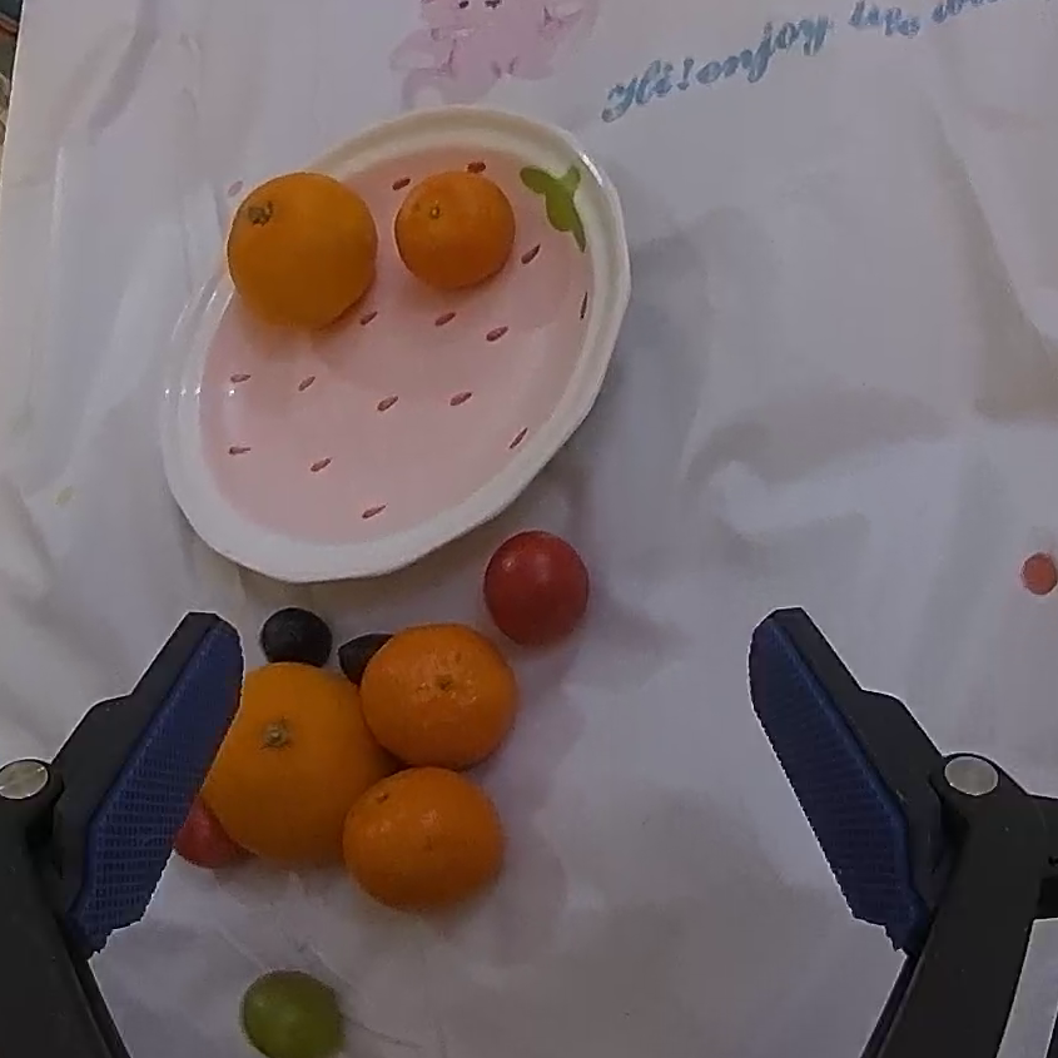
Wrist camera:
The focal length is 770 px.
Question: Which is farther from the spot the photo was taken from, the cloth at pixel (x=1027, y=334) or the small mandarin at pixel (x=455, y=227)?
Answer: The small mandarin

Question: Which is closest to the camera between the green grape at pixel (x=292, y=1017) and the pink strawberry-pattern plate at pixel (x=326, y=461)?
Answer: The green grape

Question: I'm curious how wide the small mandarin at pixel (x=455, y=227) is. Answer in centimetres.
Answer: About 4.4 centimetres

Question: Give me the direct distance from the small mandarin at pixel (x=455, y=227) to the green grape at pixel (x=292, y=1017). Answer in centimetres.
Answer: About 26.6 centimetres

